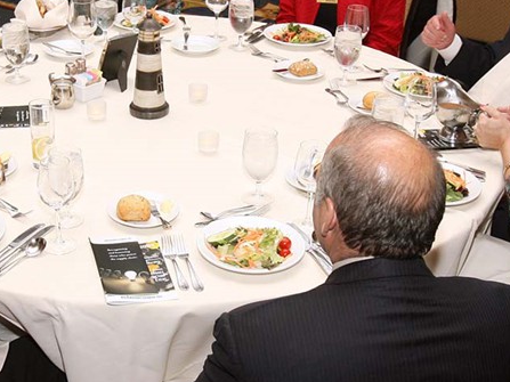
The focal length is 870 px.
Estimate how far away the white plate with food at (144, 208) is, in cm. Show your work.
Edges: (109, 212), (179, 215)
Actual span ≈ 17.3 cm
Apparent span = √((179 − 109)² + (215 − 212)²) = 70 px
Distance = focal length × actual span ÷ apparent span = 870 × 17.3 ÷ 70 = 215.0 cm
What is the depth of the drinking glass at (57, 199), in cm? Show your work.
Edges: (58, 149), (58, 253)
Actual span ≈ 24.3 cm
Apparent span = 253 − 149 = 104 px
Distance = focal length × actual span ÷ apparent span = 870 × 24.3 ÷ 104 = 203.3 cm
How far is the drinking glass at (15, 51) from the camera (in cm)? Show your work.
Edges: (13, 18), (18, 83)
Actual span ≈ 21.9 cm
Apparent span = √((18 − 13)² + (83 − 18)²) = 65 px
Distance = focal length × actual span ÷ apparent span = 870 × 21.9 ÷ 65 = 293.1 cm
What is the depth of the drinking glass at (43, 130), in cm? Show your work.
Edges: (31, 102), (36, 168)
Actual span ≈ 17.9 cm
Apparent span = √((36 − 31)² + (168 − 102)²) = 66 px
Distance = focal length × actual span ÷ apparent span = 870 × 17.9 ÷ 66 = 236.0 cm
